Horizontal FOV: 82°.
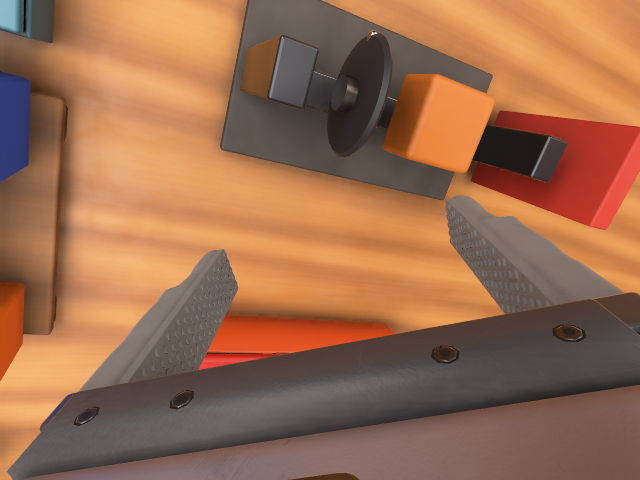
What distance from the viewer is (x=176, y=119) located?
27.1 centimetres

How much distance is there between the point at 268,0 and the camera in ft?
0.826

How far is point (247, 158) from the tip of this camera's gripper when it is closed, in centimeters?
14.9

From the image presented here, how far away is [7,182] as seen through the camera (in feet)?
0.788

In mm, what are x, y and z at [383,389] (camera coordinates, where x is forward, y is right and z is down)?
(61, 11, 25)

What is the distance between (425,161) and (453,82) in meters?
0.047

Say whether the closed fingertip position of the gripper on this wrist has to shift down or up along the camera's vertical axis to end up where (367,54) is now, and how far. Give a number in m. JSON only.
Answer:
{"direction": "up", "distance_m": 0.104}

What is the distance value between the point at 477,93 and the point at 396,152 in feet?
0.189

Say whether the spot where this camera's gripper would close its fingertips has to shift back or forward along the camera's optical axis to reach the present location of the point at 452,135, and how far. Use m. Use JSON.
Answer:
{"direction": "forward", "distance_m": 0.041}

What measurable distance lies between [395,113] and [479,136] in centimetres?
5.5

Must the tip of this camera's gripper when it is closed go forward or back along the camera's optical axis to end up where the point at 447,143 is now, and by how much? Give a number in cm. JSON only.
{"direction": "forward", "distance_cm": 4.2}

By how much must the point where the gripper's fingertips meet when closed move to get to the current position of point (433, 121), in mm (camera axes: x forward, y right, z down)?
(33, 59, -73)

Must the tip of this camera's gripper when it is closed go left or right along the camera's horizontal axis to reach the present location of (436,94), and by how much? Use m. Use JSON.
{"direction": "right", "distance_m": 0.059}

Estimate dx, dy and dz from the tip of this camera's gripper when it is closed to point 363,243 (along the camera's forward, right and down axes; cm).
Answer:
(18.3, 3.5, 0.0)

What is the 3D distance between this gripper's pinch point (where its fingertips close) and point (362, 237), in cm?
18.3

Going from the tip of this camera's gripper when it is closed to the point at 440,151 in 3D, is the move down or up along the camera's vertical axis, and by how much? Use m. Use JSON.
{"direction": "up", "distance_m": 0.058}

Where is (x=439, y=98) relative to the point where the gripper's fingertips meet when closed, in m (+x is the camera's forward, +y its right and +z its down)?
(0.029, 0.061, -0.085)

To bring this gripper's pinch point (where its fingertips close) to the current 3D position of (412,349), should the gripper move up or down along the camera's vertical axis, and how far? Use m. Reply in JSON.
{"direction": "down", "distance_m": 0.017}

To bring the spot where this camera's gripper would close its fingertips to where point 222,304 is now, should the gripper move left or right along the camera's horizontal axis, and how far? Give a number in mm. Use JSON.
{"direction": "left", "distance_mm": 53}

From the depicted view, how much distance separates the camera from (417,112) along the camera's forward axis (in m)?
0.219
